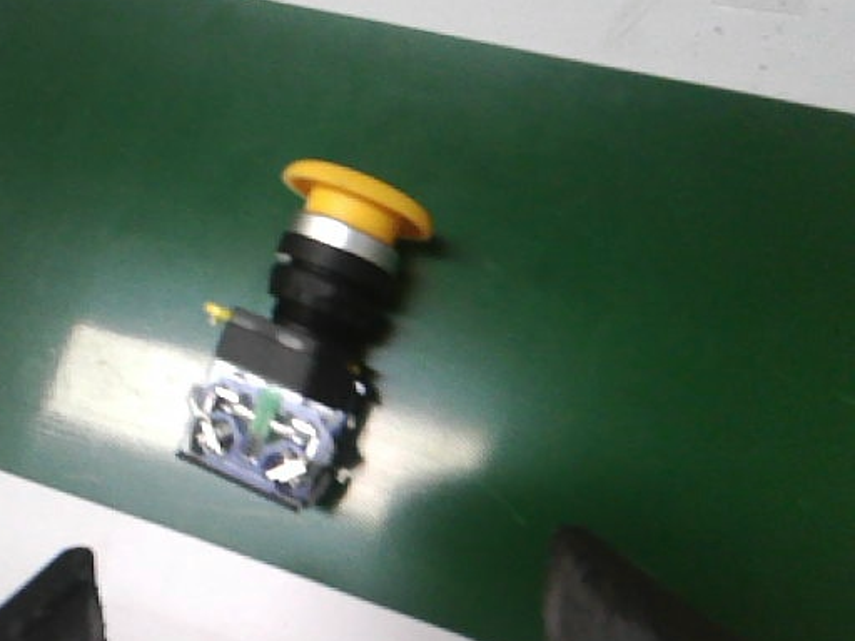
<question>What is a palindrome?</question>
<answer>It is a word or phrase that reads the same forwards and backwards, such as "level".</answer>
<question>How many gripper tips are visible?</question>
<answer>Two</answer>
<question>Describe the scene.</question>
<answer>A push-button switch with a yellow mushroom-shaped head lies on a smooth green surface. Its body has a silver collar, black sections and a block with metal terminals. Pale areas border the green, and two dark gripper tips show at the bottom edge.</answer>
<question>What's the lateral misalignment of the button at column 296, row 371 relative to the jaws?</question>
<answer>0.008 metres left</answer>
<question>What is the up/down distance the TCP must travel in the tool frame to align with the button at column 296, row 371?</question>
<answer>0.003 metres up</answer>
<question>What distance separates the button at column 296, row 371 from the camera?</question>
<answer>0.197 metres</answer>
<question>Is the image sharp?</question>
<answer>No, it is somewhat blurry, and light glares off the shiny surface.</answer>
